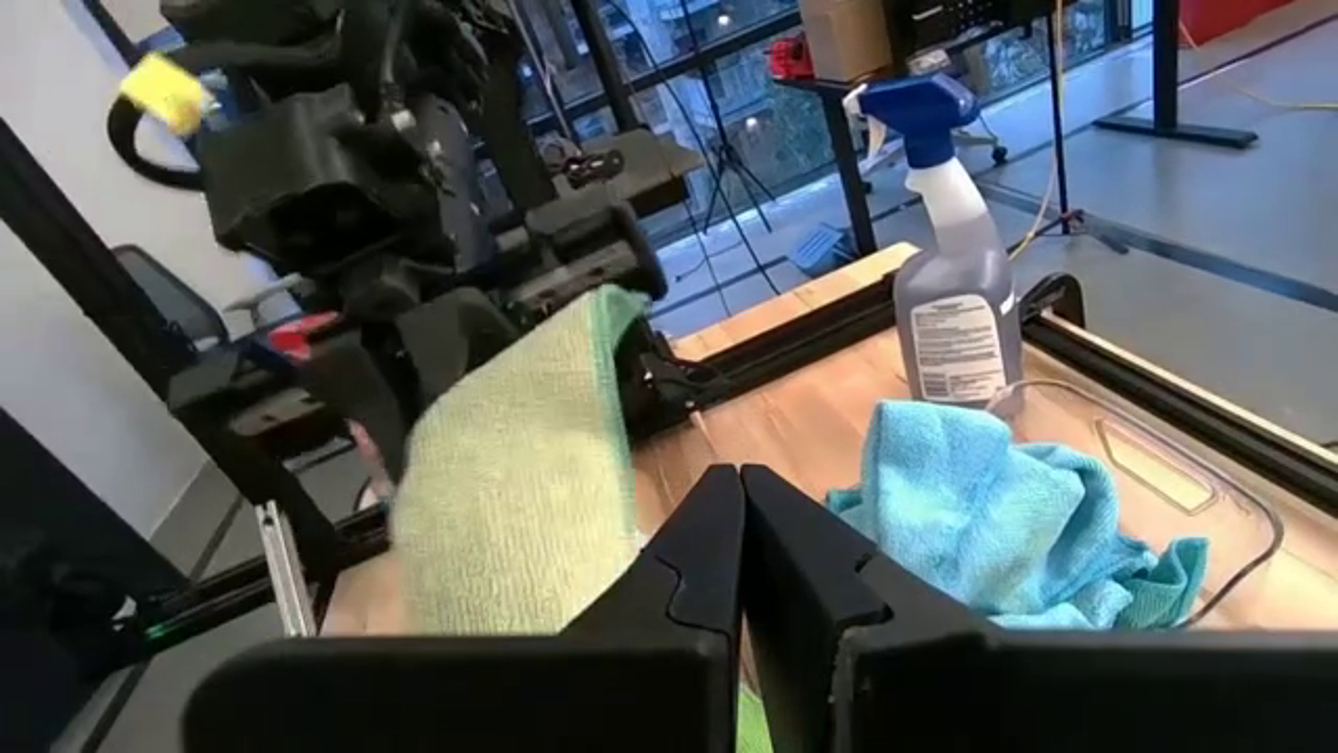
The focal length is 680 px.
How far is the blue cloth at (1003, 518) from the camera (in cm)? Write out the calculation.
Physical span ≈ 18.3 cm
Edge pixels: (867, 445), (1185, 616)
Span in pixels = √((1185 − 867)² + (616 − 445)²) = 361 px
Distance = focal length × physical span / span in pixels = 680 × 18.3 / 361 = 34.5 cm
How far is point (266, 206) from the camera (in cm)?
20.5
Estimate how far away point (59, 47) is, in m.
2.838
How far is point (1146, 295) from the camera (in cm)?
204.5
